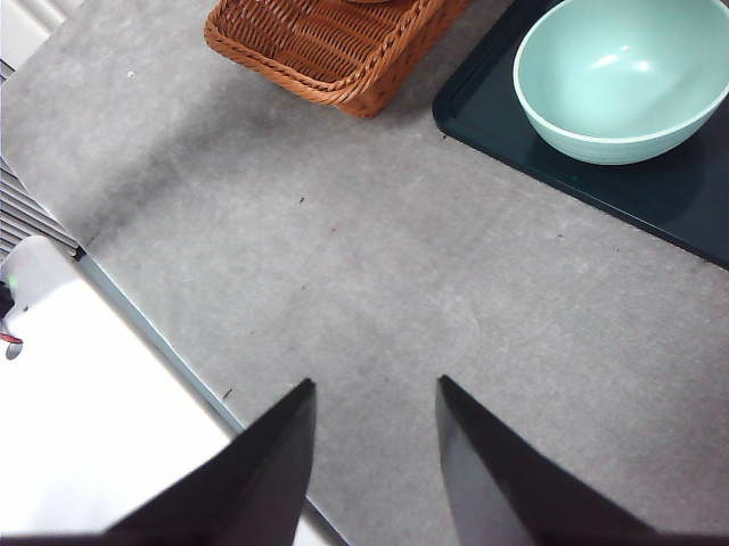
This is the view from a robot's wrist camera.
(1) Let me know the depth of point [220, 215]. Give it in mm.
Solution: about 429 millimeters
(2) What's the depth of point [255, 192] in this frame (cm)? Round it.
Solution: about 43 centimeters
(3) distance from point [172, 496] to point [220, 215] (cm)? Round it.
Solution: about 38 centimeters
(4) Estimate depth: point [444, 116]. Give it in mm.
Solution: about 387 millimeters
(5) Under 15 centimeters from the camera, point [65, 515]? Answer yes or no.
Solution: no
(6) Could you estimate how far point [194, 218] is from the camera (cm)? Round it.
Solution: about 44 centimeters
